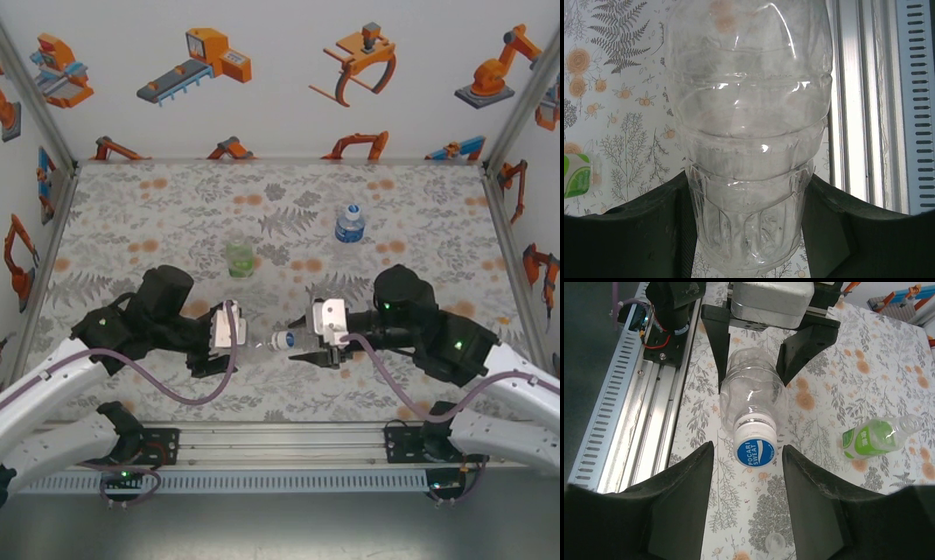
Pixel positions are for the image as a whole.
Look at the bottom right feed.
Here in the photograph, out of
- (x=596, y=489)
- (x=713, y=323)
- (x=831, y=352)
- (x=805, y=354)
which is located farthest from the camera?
(x=831, y=352)

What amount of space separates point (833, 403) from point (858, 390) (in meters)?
0.092

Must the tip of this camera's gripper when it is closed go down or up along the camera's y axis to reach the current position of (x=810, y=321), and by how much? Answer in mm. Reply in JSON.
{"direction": "up", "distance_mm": 96}

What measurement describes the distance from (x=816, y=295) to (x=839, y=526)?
0.117 metres

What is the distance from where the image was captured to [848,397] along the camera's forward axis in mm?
540

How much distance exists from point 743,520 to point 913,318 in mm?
885

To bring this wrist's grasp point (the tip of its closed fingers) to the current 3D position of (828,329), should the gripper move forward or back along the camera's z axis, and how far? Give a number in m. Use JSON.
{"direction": "forward", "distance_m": 0.030}

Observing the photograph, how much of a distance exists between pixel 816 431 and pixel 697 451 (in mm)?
390

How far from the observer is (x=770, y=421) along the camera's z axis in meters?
0.164

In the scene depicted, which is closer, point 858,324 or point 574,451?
point 574,451

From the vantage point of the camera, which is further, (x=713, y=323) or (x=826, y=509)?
(x=713, y=323)

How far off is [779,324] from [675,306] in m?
0.305

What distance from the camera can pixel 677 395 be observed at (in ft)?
1.389

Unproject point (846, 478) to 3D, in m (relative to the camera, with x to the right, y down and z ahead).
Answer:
(0.195, 0.118, 0.460)

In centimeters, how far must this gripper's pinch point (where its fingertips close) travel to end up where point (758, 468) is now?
27.5

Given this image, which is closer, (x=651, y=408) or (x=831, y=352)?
(x=651, y=408)

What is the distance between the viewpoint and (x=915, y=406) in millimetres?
596

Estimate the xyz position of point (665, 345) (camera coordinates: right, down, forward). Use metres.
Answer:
(-0.164, -0.146, 0.439)

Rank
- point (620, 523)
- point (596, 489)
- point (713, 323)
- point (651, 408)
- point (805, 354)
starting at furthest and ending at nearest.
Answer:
1. point (651, 408)
2. point (596, 489)
3. point (805, 354)
4. point (713, 323)
5. point (620, 523)

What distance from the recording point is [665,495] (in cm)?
6.8

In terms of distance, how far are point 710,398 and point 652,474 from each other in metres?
0.170

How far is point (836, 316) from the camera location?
2.103ft

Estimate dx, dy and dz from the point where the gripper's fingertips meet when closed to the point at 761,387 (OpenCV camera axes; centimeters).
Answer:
(1.2, -4.8, 4.8)

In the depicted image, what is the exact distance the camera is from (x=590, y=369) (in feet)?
1.297

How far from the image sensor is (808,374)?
20.90 inches

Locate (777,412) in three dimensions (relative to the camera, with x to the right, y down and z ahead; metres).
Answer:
(0.024, -0.007, 0.200)

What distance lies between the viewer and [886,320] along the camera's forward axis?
2.311 feet
